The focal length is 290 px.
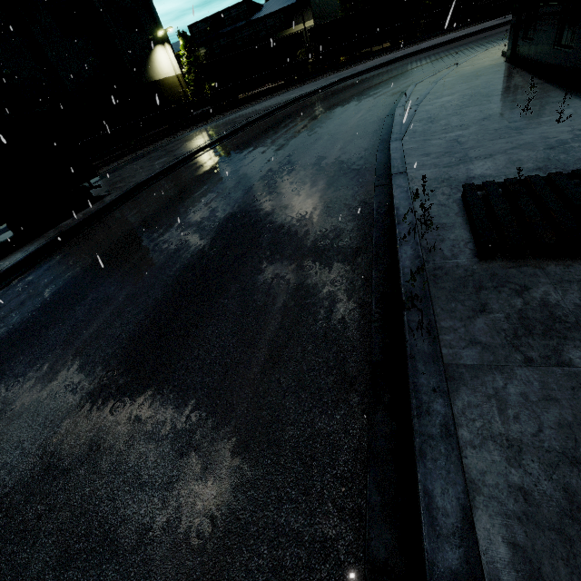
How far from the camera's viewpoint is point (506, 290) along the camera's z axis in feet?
11.1

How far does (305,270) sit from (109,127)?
41.7 m

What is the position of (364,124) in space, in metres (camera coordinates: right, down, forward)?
(3.03, -6.79, 11.90)

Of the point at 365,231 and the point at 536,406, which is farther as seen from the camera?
the point at 365,231

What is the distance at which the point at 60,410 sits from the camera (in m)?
4.17

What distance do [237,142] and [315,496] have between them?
17341 millimetres

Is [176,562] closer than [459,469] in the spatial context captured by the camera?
No

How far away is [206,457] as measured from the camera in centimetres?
308

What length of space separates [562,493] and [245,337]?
11.5ft

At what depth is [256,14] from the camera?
140ft

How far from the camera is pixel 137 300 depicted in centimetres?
596

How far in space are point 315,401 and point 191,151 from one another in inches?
688

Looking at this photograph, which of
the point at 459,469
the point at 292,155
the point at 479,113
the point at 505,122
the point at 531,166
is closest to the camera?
the point at 459,469

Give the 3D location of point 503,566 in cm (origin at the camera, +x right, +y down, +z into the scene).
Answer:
(131, 170, 179)

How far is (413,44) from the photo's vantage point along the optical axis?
1233 inches

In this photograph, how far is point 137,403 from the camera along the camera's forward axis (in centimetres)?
390

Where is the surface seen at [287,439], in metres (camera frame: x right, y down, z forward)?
(-0.03, 1.54, 3.00)

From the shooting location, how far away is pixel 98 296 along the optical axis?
6578mm

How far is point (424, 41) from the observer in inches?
1222

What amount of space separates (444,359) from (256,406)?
2.10 m

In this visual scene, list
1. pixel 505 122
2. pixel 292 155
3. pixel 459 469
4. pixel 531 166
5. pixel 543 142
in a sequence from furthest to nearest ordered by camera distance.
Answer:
1. pixel 292 155
2. pixel 505 122
3. pixel 543 142
4. pixel 531 166
5. pixel 459 469

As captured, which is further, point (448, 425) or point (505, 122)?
point (505, 122)

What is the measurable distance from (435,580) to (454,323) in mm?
2210
